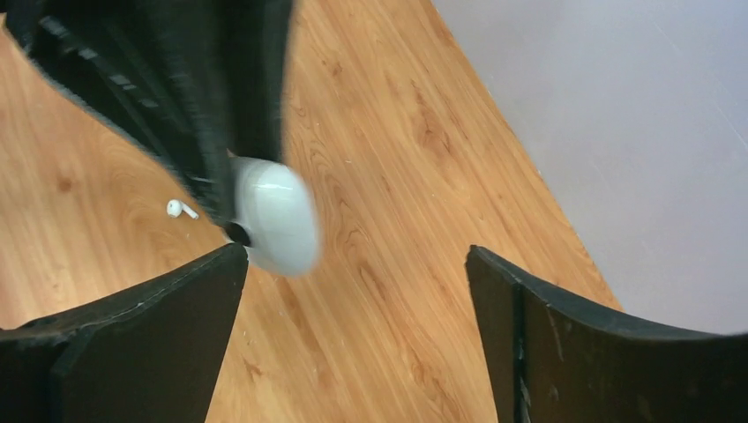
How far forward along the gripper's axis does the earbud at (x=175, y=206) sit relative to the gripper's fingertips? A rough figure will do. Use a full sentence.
The forward offset of the earbud at (x=175, y=206) from the gripper's fingertips along the gripper's axis is 172 mm.

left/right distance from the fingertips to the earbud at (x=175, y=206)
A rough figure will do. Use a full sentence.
Taken left-right from the claw, the earbud at (x=175, y=206) is located 199 mm to the left.

